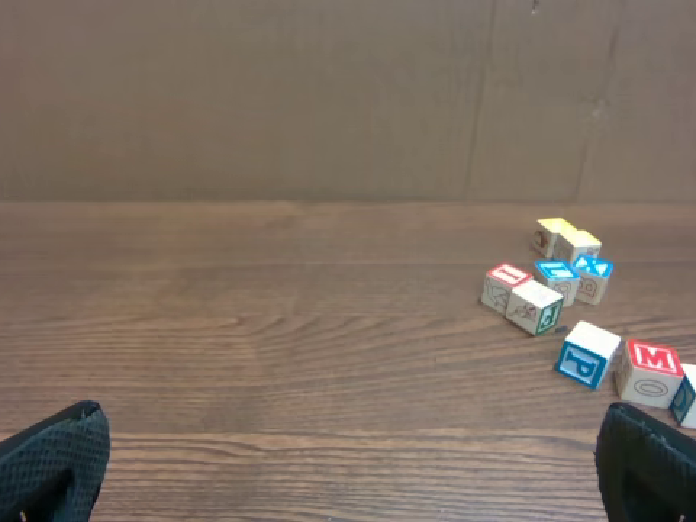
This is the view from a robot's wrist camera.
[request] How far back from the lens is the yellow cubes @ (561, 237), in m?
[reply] Its depth is about 0.467 meters.
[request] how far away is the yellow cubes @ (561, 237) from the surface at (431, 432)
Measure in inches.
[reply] About 10.5 inches apart.
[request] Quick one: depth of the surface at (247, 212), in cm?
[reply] The camera is 58.5 centimeters from the surface at (247, 212).
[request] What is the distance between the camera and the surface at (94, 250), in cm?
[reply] About 49.7 centimeters.
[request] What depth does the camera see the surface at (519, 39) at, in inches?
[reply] That's 20.8 inches.
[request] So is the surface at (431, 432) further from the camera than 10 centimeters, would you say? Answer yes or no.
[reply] yes
